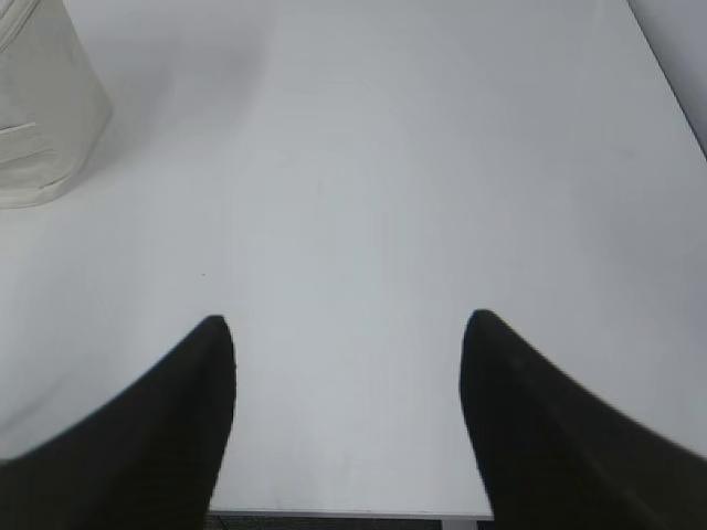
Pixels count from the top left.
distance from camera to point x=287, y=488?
About 12.2 inches.

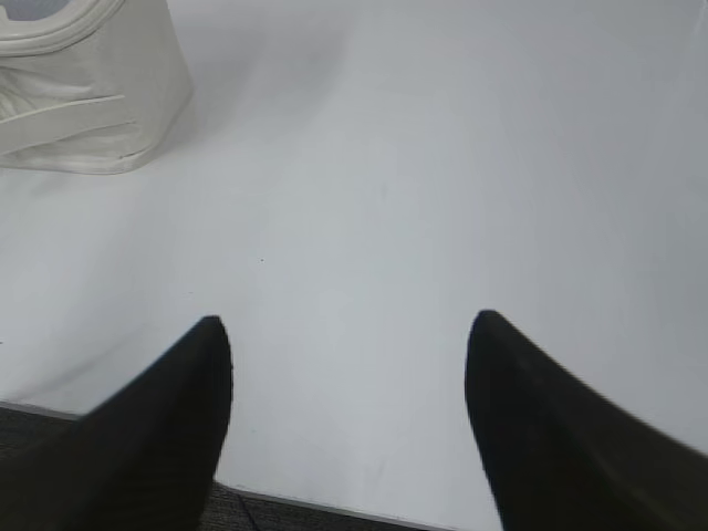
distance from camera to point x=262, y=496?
About 11.8 inches.

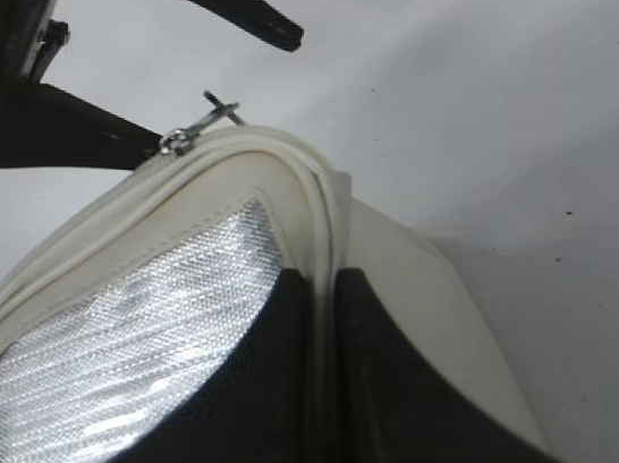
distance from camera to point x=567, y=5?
About 9.0 inches.

